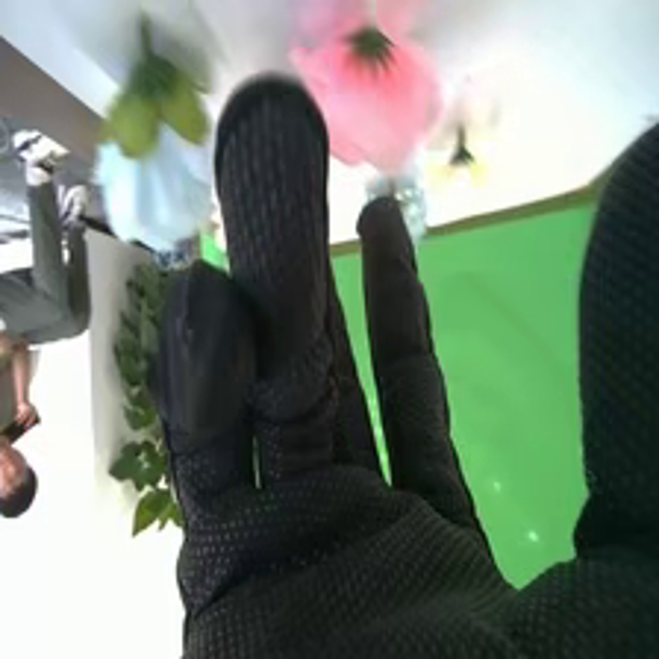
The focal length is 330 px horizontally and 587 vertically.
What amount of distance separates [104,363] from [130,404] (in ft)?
0.836

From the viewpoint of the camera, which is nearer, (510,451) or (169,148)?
(169,148)

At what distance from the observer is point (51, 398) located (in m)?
2.271

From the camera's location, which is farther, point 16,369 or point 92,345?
point 92,345

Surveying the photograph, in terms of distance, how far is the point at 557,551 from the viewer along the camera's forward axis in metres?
1.123

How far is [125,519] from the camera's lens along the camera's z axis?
253.7 cm

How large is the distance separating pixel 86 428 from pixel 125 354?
383mm

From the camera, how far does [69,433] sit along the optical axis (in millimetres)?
2336

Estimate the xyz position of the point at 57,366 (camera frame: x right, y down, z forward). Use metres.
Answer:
(-1.920, 0.154, 2.297)

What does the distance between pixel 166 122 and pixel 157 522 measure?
303.7 cm

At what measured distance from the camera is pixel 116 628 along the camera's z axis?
8.126 ft

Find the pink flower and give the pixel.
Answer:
(369, 101)

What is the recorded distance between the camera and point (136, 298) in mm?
2655

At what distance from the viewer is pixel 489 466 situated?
1.164 metres

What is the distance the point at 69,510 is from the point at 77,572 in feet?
0.854

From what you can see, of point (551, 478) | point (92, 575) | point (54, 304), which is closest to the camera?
point (551, 478)

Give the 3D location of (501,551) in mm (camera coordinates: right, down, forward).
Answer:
(592, 442, 1155)

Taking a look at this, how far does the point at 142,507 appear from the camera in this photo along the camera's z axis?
258.1 centimetres
